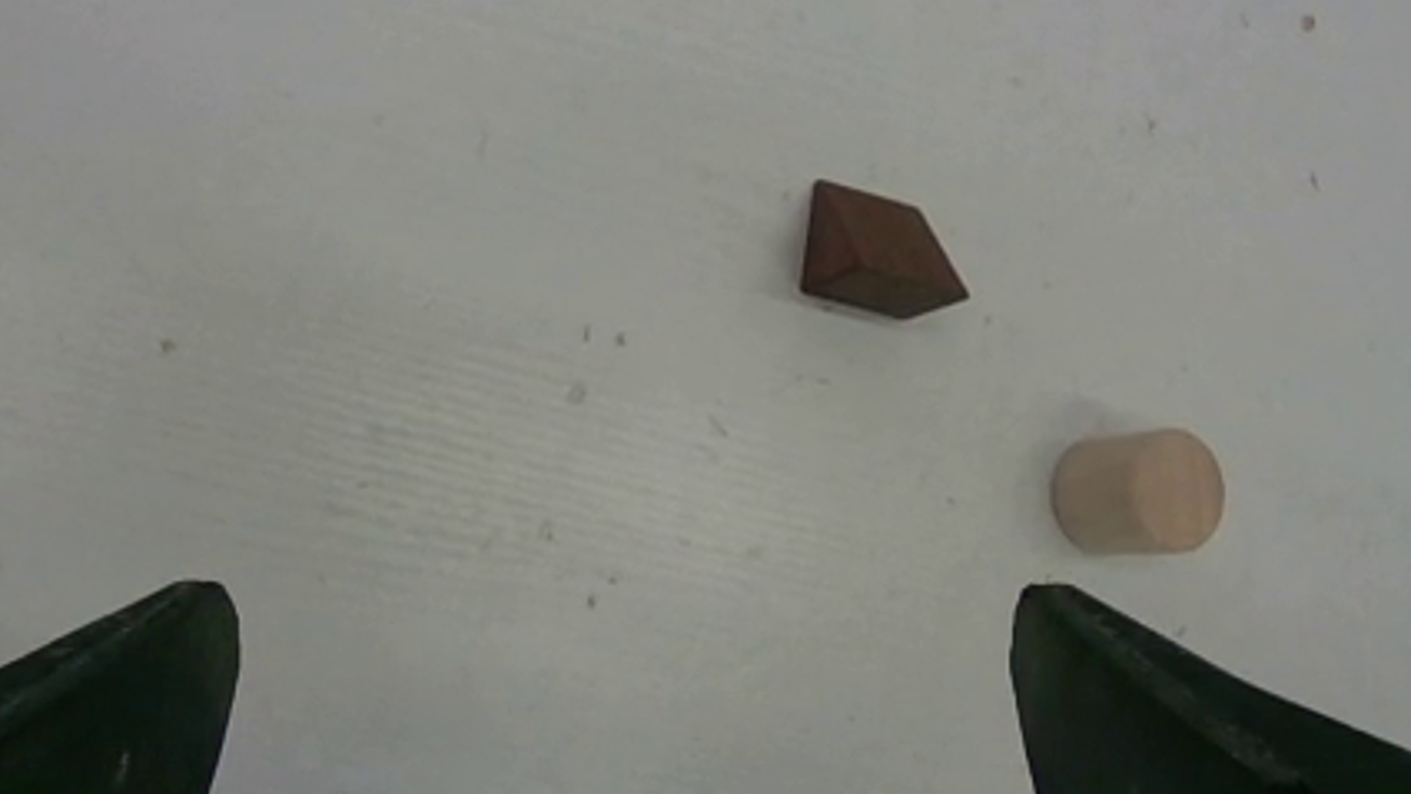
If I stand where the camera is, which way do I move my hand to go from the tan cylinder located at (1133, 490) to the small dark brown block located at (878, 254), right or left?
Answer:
left
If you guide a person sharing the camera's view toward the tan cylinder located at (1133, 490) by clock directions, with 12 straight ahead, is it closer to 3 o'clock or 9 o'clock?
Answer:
3 o'clock
